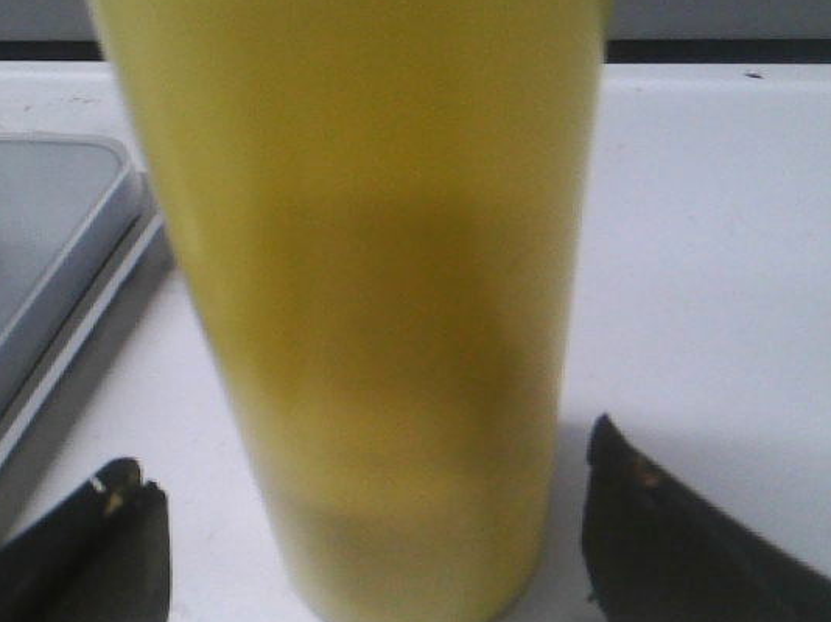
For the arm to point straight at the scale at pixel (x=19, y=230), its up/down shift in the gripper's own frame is 1.0 cm up.
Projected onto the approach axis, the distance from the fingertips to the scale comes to 12.1 cm.
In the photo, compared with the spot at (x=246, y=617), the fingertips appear higher.
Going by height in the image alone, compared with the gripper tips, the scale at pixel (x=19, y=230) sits higher.
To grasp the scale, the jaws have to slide left.
